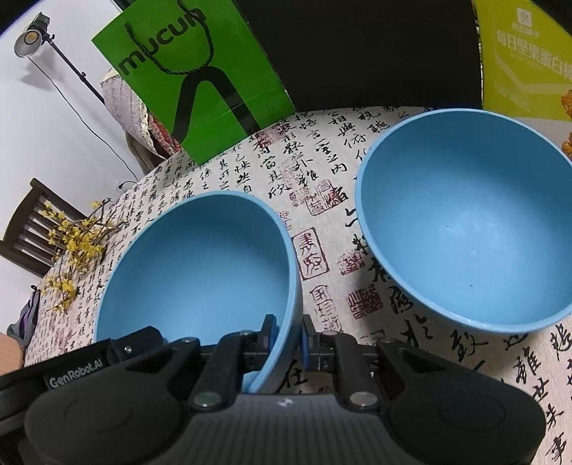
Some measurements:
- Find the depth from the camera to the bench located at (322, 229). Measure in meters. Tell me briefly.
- Somewhere near 0.225 m.
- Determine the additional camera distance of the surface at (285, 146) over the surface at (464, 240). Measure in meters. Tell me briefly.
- The surface at (285, 146) sits 0.155 m further back.
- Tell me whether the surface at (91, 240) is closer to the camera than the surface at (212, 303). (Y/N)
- N
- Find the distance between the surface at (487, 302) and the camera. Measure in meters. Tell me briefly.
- I'd estimate 0.133 m.
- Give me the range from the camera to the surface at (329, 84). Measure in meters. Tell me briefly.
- I'd estimate 0.285 m.
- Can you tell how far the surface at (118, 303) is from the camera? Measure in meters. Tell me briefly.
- About 0.157 m from the camera.
